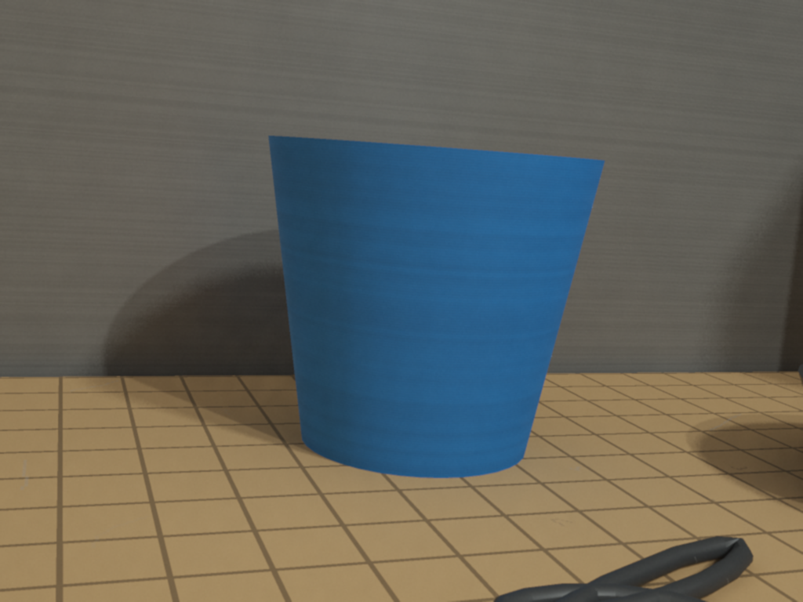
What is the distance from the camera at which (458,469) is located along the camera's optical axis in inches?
9.15

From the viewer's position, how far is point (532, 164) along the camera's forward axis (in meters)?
0.213

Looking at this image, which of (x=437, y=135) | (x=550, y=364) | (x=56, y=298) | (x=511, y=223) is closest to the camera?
(x=511, y=223)

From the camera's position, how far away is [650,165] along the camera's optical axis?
37.1cm

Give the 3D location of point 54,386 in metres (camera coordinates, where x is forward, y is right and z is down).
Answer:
(0.289, -0.104, 0.025)

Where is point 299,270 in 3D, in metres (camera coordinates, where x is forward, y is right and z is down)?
(0.232, -0.024, -0.007)

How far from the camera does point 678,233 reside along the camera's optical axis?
38.0cm

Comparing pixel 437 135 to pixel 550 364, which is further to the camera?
pixel 550 364

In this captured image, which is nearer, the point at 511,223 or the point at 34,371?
the point at 511,223

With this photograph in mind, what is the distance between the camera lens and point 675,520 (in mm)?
216

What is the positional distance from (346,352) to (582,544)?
2.72 inches

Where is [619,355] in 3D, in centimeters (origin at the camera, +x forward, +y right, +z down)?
(38.0, 8.6, 2.1)

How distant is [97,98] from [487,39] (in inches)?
5.29

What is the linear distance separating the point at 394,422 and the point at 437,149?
65 millimetres

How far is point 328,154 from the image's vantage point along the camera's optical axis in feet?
0.707

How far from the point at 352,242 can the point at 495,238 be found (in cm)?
3.2

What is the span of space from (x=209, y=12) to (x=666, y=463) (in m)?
0.196

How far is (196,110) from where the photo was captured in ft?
1.024

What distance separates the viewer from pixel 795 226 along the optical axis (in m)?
0.398

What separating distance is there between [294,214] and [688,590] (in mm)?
120

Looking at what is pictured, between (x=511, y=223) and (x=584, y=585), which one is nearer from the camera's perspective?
(x=584, y=585)

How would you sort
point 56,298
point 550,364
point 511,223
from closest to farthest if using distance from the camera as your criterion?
point 511,223 < point 56,298 < point 550,364

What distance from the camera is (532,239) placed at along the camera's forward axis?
0.220 meters
